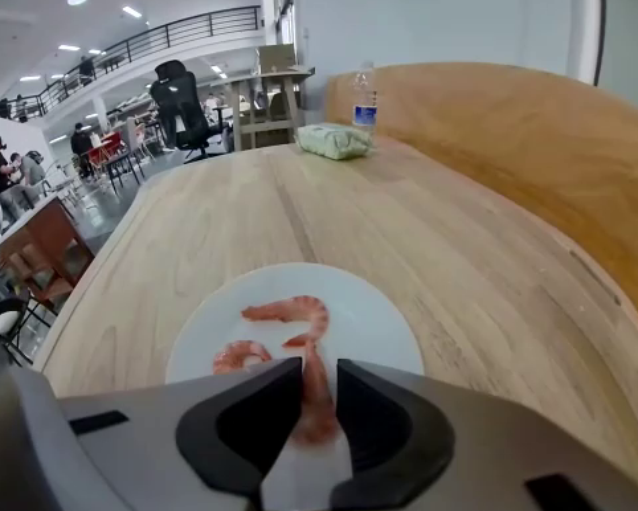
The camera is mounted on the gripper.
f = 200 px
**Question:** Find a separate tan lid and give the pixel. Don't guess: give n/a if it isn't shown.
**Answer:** n/a

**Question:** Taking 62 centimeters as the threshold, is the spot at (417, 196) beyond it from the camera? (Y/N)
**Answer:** N

